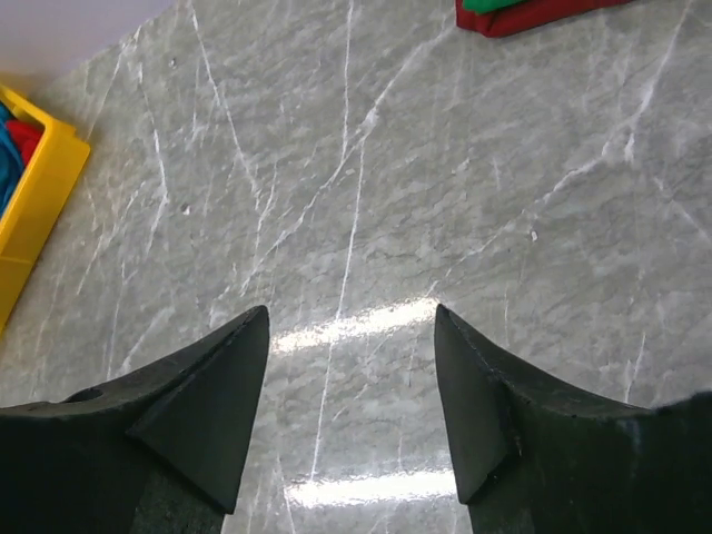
(1) how far to the cloth at (x=520, y=17) from the fingertips
A rough figure will do.
Solution: 326 mm.
